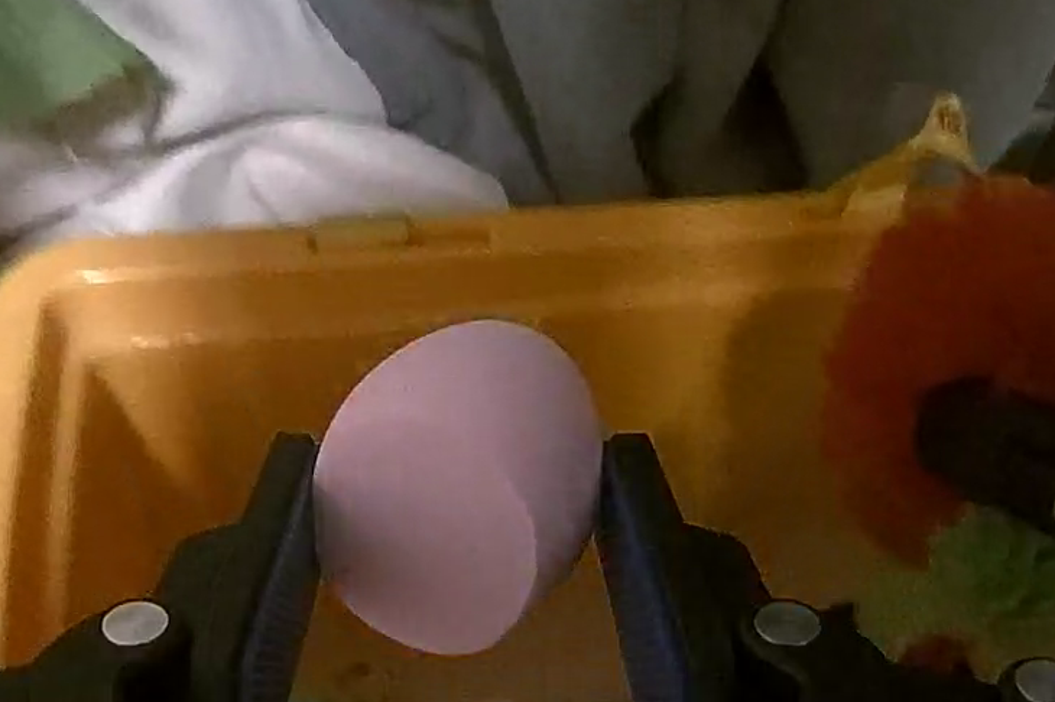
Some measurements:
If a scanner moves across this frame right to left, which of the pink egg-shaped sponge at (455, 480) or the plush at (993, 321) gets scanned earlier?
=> The plush.
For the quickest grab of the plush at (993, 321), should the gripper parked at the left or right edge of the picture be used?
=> Right.
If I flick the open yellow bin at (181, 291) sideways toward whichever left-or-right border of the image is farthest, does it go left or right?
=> Right.
